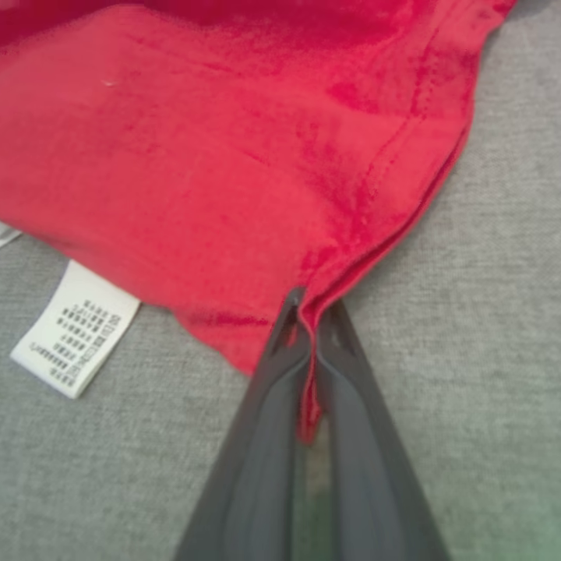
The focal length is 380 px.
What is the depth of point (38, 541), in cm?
7.6
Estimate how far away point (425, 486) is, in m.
0.072
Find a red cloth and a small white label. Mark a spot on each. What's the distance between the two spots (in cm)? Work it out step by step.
Red cloth: at (209, 139), depth ~ 11.7 cm
Small white label: at (67, 344), depth ~ 9.5 cm
Gap across the image ~ 6.6 cm
Depth gap = 11.7 - 9.5 = 2.2 cm
Distance = sqrt(gap across the image**2 + depth gap**2) = sqrt(6.6**2 + 2.2**2) = 7.0 cm
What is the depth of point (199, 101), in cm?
12.3
